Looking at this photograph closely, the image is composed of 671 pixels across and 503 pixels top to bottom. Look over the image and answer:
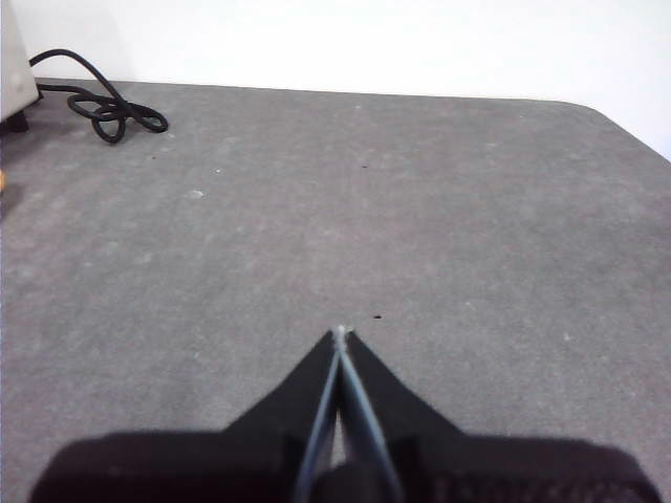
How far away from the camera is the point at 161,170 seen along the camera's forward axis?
18.70 inches

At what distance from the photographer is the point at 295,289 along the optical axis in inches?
13.01

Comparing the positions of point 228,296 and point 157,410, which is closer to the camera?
point 157,410

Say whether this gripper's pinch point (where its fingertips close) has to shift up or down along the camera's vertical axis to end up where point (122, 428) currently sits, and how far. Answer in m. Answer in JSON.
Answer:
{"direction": "down", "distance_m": 0.062}

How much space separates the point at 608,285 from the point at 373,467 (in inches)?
13.10

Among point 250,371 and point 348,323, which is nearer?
point 250,371

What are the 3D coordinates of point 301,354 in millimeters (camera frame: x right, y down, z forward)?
(-25, 63, 282)

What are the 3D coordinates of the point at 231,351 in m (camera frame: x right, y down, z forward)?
(-0.067, 0.060, 0.280)

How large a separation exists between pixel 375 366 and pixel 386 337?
19.4cm

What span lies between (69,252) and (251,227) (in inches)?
5.28

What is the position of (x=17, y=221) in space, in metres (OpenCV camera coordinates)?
(-0.263, -0.023, 0.382)

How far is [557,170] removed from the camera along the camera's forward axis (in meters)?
0.527

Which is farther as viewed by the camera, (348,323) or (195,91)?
(195,91)

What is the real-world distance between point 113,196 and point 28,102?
0.699 feet

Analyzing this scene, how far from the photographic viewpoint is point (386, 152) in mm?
545

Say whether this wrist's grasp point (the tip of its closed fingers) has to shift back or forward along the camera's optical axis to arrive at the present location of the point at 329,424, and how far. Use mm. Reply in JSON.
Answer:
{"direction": "back", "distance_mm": 28}

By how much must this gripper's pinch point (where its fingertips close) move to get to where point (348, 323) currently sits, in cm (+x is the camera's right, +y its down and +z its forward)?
(0.3, 2.2, 17.2)

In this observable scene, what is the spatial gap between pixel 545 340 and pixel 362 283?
0.414 feet

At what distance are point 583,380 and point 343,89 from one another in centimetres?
57.8

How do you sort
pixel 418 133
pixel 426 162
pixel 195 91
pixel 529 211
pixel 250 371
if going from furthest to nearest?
pixel 195 91, pixel 418 133, pixel 426 162, pixel 529 211, pixel 250 371

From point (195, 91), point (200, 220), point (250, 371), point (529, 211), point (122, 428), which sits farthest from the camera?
point (195, 91)

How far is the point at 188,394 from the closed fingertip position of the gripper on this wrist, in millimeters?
154

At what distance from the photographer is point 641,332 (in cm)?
31.4

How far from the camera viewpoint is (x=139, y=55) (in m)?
0.703

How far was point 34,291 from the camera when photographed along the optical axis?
313 mm

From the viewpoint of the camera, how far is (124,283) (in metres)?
0.325

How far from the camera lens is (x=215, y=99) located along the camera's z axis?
0.675 meters
